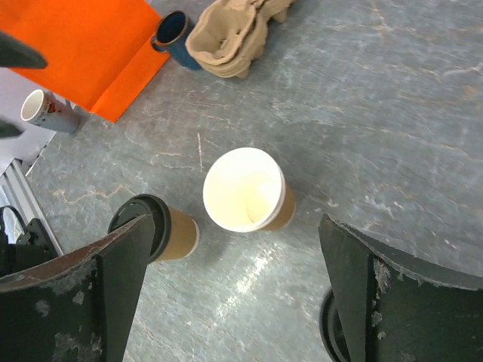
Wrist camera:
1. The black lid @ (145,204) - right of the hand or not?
no
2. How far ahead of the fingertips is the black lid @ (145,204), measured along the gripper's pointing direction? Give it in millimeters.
129 millimeters
